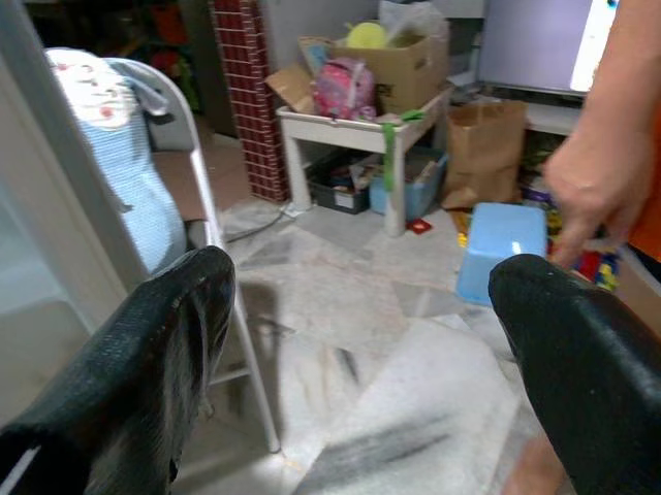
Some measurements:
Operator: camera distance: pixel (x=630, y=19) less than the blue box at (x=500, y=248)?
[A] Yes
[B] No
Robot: A
